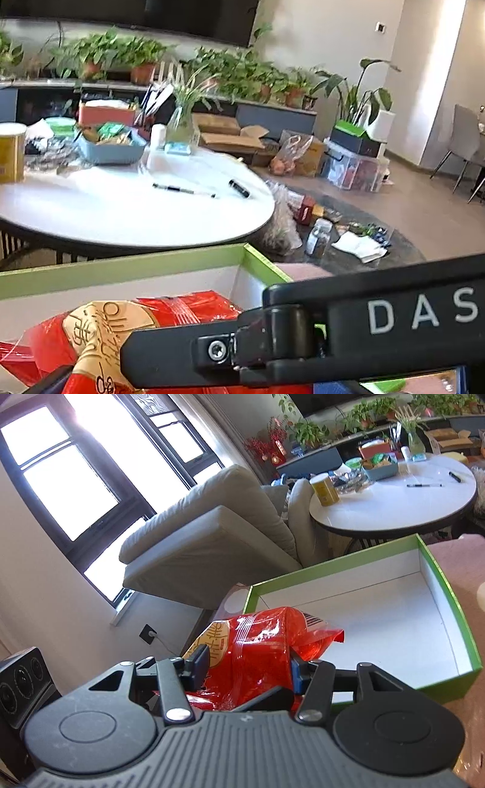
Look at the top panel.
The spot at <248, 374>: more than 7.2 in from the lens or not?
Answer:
no
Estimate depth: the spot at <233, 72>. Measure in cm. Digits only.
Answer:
258.9
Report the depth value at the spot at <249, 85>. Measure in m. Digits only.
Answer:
2.657
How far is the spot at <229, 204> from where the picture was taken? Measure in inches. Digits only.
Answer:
36.6
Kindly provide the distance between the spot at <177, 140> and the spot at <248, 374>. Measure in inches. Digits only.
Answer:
46.7
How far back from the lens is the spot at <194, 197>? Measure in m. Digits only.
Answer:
0.918
